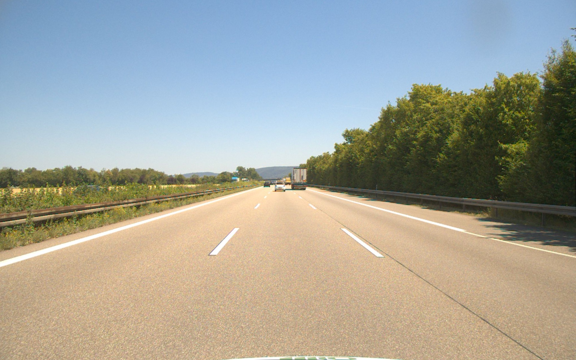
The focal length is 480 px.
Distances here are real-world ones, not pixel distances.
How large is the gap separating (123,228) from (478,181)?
66.1 ft

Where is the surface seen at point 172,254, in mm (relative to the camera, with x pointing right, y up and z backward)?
(-2494, -1533, -10021)

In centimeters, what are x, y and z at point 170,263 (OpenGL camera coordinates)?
(-227, -153, -899)

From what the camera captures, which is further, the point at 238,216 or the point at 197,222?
the point at 238,216

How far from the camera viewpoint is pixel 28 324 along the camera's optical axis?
508 centimetres

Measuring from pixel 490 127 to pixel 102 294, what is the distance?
24406 mm

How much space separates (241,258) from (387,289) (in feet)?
11.9

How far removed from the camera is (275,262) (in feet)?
30.0

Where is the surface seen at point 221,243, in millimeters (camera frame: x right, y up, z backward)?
(-1727, -1547, -11777)

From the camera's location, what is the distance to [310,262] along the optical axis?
9.13 meters

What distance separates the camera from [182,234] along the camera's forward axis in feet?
45.7

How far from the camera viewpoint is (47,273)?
25.9 ft

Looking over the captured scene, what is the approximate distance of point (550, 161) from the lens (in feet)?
64.3

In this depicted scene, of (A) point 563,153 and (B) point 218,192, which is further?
(B) point 218,192

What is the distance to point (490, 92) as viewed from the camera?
1159 inches

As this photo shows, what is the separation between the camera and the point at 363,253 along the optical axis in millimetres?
10482

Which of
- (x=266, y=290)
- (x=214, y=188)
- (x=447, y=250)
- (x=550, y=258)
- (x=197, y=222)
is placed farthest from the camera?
(x=214, y=188)

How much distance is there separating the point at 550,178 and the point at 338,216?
877cm

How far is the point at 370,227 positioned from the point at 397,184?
30075mm

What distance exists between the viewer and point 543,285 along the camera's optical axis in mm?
7271

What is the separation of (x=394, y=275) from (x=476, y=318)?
8.18 feet

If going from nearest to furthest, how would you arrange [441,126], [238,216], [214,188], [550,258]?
[550,258] → [238,216] → [441,126] → [214,188]

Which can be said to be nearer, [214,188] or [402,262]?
[402,262]
